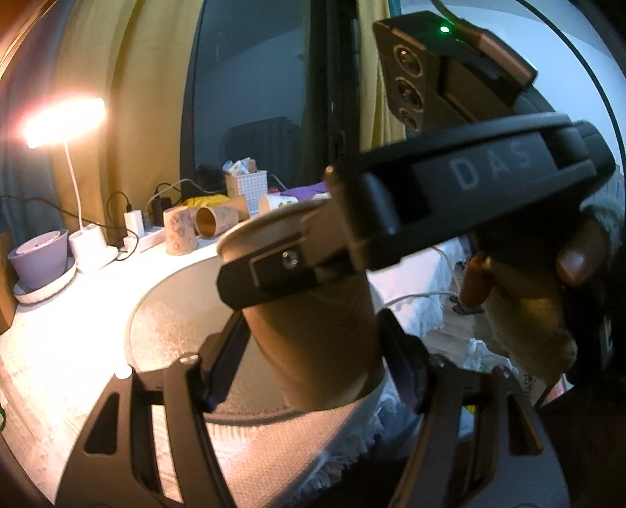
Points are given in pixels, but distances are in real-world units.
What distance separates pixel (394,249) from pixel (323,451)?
around 6.0 in
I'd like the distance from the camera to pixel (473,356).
around 20.0 in
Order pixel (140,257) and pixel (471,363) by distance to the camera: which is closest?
pixel (140,257)
